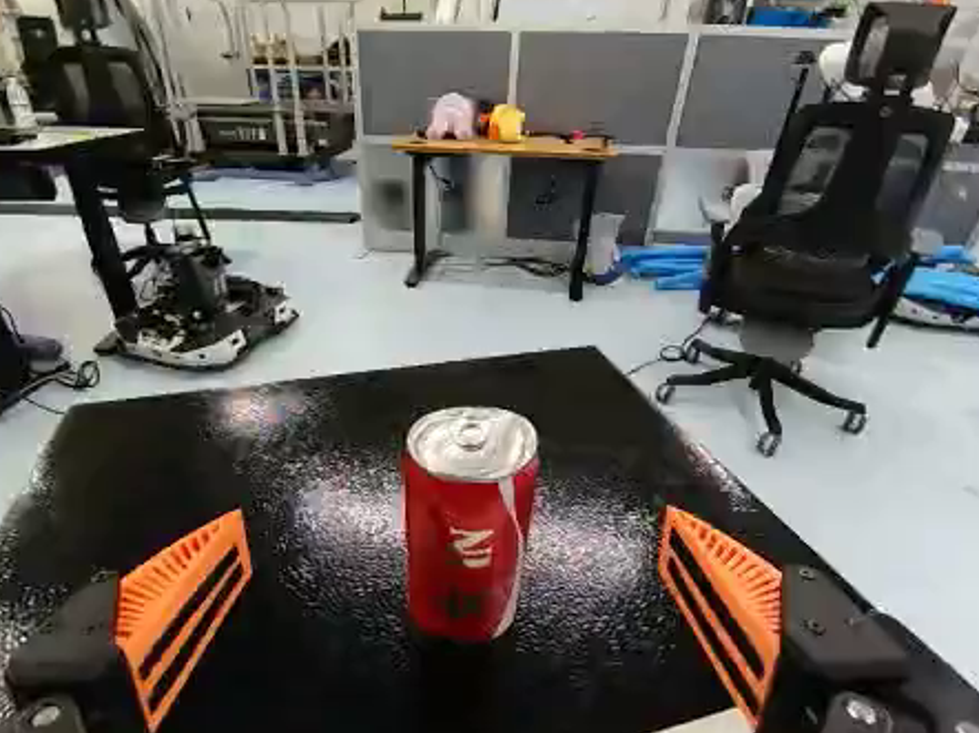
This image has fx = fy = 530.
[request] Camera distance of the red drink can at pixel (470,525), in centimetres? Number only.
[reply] 21.1
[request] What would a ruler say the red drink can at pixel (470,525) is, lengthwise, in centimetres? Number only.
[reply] 11.2
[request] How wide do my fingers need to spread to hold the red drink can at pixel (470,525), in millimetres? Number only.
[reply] 54
